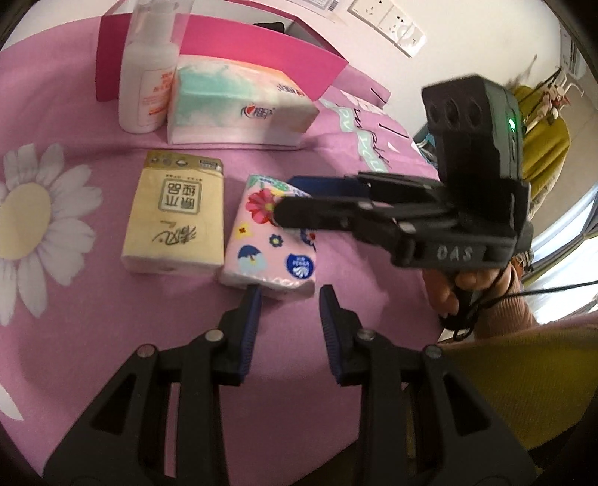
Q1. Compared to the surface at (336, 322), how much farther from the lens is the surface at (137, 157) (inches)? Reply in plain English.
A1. Something like 2.1in.

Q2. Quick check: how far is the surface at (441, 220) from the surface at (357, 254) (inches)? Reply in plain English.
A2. About 3.9in, straight-line.

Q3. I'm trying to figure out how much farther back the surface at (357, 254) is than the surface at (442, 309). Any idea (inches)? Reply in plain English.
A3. Depth difference is 1.9in.

